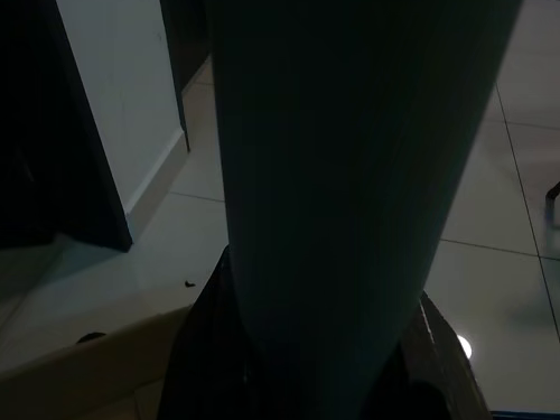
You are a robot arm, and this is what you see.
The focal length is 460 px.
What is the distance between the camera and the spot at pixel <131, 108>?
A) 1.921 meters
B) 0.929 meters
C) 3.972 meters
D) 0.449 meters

B)

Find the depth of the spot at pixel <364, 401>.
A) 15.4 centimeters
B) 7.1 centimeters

B)

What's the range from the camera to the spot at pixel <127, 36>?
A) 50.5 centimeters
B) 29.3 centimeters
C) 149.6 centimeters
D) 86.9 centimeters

D)

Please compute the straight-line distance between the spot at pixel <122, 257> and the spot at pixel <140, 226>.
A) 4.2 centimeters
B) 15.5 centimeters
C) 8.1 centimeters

C)

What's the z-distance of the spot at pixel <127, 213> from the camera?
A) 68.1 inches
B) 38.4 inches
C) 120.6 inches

B)

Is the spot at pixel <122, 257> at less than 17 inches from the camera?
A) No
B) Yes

A)

